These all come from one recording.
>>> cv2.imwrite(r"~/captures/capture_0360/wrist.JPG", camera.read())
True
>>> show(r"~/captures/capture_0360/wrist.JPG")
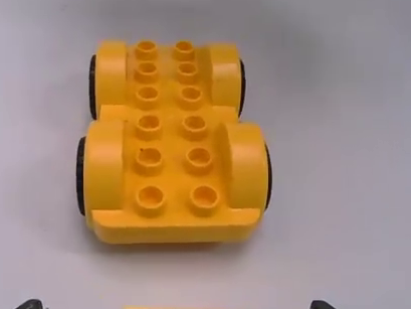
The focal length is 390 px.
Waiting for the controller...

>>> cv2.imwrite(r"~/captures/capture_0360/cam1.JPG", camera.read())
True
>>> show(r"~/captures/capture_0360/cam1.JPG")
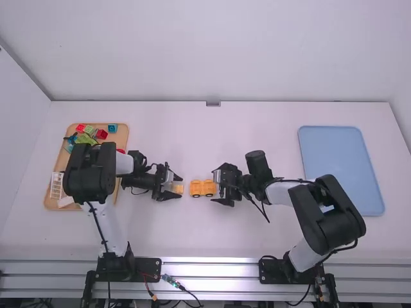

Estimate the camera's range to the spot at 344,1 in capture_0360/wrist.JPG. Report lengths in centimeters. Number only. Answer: 28.0
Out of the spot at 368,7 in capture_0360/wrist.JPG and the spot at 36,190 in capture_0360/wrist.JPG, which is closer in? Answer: spot at 36,190 in capture_0360/wrist.JPG
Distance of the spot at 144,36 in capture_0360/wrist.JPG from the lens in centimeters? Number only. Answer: 22.0
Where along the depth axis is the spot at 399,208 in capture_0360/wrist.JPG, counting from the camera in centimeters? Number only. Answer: 15.9
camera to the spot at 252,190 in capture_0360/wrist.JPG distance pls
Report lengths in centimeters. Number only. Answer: 12.2
